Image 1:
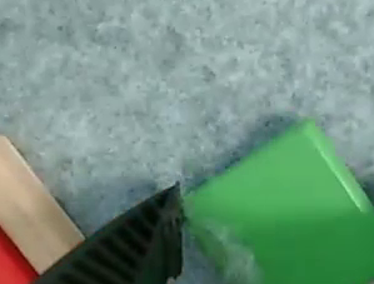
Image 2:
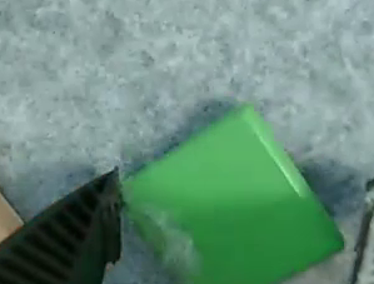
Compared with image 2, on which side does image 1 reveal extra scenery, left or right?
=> left
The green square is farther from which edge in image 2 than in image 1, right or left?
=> right
